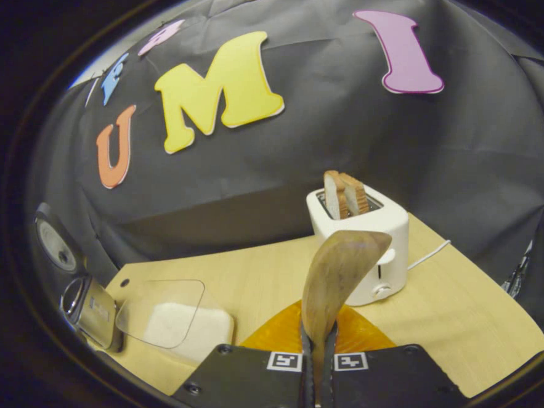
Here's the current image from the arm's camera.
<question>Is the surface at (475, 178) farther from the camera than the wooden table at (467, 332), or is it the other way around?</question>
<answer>Between the surface at (475, 178) and the wooden table at (467, 332), the object deeper in the scene is the surface at (475, 178).</answer>
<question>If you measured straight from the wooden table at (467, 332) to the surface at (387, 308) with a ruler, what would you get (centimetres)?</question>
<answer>The Euclidean distance from the wooden table at (467, 332) to the surface at (387, 308) measures 14.1cm.</answer>
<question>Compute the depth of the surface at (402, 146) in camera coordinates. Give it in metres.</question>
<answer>From the lens, the surface at (402, 146) is about 0.367m away.</answer>
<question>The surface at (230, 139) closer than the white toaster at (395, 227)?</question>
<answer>No</answer>
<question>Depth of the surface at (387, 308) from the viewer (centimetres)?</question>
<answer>The z-distance from the camera to the surface at (387, 308) is 22.9cm.</answer>
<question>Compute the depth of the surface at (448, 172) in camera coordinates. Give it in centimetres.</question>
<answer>The distance between the lens and the surface at (448, 172) is 35.9cm.</answer>
